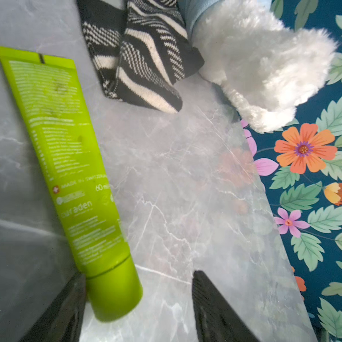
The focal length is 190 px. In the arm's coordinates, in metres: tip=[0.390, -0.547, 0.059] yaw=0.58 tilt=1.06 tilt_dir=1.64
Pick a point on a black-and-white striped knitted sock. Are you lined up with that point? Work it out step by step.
Black-and-white striped knitted sock: pixel (144, 68)
Going straight down, the gripper lands at: (131, 278)
Offset right in the image ≈ 0.015 m
Offset up in the image ≈ 0.159 m
Image right, in the arm's axes = (cos(yaw), sin(yaw)) = (cos(0.58), sin(0.58)) = (0.836, 0.548)
Image up, in the arm's axes = (-sin(yaw), cos(yaw)) = (-0.548, 0.836)
Move = offset right × image right + offset up × image up = 0.015 × (0.836, 0.548) + 0.159 × (-0.548, 0.836) = (-0.075, 0.141) m
Target = tip + move = (0.390, -0.547) + (-0.075, 0.141) = (0.315, -0.406) m
Length of the move = √((-0.075)² + 0.141²) = 0.160 m
Lined up (within 0.02 m)? 0.160 ≥ 0.02, so no
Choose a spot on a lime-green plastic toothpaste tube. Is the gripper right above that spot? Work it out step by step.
Lime-green plastic toothpaste tube: pixel (62, 165)
Going straight down, the gripper lands at: (131, 278)
Offset right in the image ≈ -0.043 m
Offset up in the image ≈ 0.052 m
Image right, in the arm's axes = (cos(yaw), sin(yaw)) = (cos(0.58), sin(0.58)) = (0.836, 0.548)
Image up, in the arm's axes = (-sin(yaw), cos(yaw)) = (-0.548, 0.836)
Move = offset right × image right + offset up × image up = -0.043 × (0.836, 0.548) + 0.052 × (-0.548, 0.836) = (-0.064, 0.020) m
Target = tip + move = (0.390, -0.547) + (-0.064, 0.020) = (0.326, -0.527) m
Length of the move = √((-0.064)² + 0.020²) = 0.067 m
Lined up (within 0.02 m)? 0.067 ≥ 0.02, so no
